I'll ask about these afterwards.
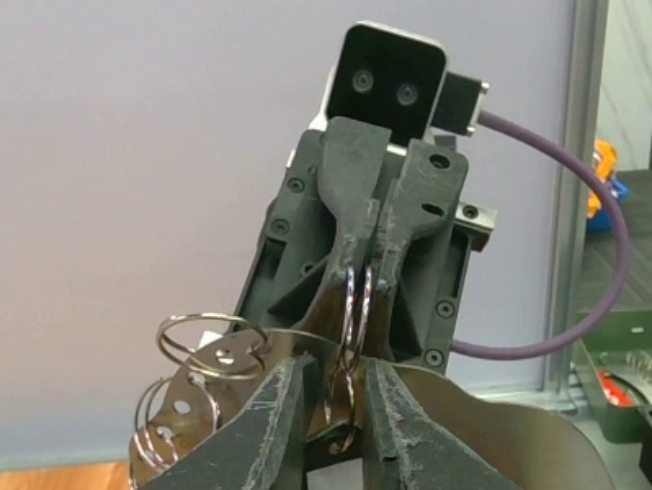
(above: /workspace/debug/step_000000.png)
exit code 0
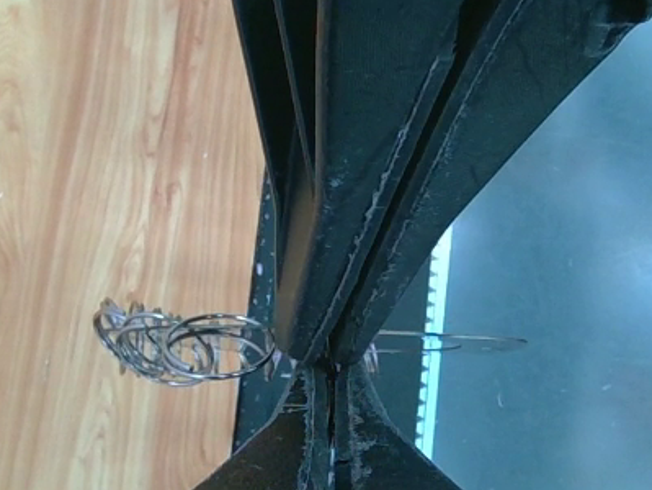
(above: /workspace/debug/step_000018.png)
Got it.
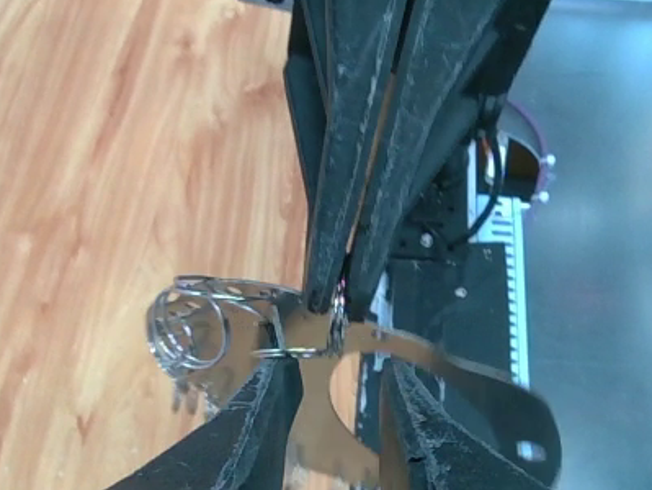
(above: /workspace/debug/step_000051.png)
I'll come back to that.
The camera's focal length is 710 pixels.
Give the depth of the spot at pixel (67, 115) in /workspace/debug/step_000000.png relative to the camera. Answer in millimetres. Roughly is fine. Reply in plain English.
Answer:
Approximately 745 millimetres.
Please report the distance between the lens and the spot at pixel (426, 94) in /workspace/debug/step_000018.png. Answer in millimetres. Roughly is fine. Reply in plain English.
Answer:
It's 93 millimetres away.
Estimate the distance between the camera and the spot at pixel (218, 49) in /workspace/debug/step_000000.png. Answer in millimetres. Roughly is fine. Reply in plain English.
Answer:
727 millimetres.
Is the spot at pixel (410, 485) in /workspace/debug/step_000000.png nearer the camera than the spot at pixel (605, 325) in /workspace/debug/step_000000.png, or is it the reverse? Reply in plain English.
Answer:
I'd say the spot at pixel (410, 485) in /workspace/debug/step_000000.png.
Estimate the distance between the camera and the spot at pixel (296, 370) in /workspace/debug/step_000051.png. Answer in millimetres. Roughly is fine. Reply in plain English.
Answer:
147 millimetres or so.
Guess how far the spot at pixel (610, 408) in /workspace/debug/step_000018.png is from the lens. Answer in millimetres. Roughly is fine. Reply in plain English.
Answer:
Roughly 491 millimetres.
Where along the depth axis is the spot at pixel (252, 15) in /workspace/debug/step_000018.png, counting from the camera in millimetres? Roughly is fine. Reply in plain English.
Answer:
The depth is 133 millimetres.
